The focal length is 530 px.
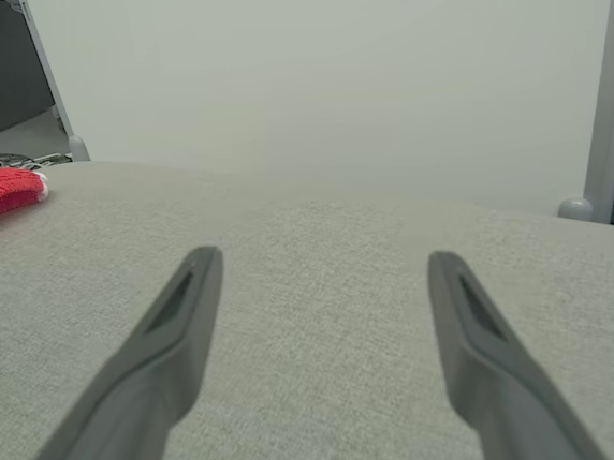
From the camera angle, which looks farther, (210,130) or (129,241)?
(210,130)

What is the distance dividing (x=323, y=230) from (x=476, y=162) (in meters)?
0.358

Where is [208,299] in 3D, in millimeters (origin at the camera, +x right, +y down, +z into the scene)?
(-18, 12, 95)

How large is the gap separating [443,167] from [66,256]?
479 millimetres

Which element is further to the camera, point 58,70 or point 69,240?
point 58,70

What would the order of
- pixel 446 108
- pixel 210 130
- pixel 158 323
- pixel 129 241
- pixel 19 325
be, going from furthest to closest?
pixel 210 130
pixel 446 108
pixel 129 241
pixel 19 325
pixel 158 323

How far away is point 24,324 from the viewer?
32.5 centimetres

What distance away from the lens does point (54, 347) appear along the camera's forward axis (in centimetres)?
30.1

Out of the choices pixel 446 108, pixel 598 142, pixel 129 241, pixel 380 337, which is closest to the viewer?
pixel 380 337

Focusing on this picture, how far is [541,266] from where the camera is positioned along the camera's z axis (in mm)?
314

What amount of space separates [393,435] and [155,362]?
163mm

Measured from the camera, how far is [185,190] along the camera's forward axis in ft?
1.625

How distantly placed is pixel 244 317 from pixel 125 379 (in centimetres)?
22.5

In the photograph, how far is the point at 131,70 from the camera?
3.044 feet

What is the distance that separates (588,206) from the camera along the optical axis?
0.611m

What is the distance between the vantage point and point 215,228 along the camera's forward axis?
0.403 meters

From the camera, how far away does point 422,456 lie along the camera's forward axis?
0.205 meters

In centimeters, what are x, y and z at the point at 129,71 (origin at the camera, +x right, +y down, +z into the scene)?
(-31.0, -27.8, 93.1)

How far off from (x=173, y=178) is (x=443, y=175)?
359 millimetres

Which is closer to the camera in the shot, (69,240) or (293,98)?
(69,240)

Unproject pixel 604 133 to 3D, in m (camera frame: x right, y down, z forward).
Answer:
(0.333, -0.109, 0.569)

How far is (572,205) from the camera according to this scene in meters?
0.620

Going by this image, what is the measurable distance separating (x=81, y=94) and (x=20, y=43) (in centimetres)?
127.7
